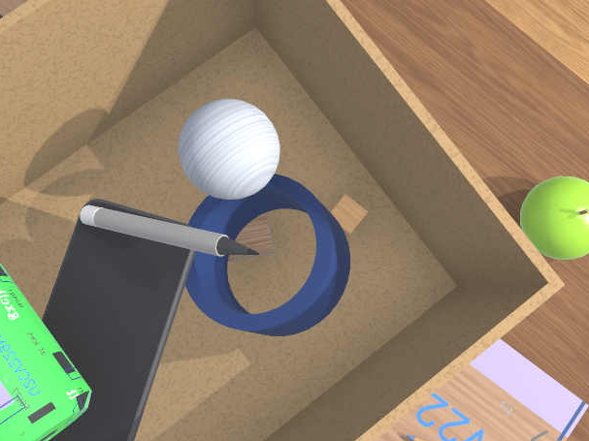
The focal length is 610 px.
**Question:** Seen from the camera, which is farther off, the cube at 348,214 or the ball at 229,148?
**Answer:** the cube

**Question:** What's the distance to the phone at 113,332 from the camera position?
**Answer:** 36.0 cm

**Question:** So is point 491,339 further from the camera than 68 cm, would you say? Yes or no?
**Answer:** no

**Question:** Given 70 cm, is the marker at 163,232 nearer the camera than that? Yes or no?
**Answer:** yes

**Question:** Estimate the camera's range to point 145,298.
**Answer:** 36.1 cm

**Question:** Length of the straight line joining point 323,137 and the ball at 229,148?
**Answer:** 15.1 cm

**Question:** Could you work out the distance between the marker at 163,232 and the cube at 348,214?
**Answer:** 14.8 cm

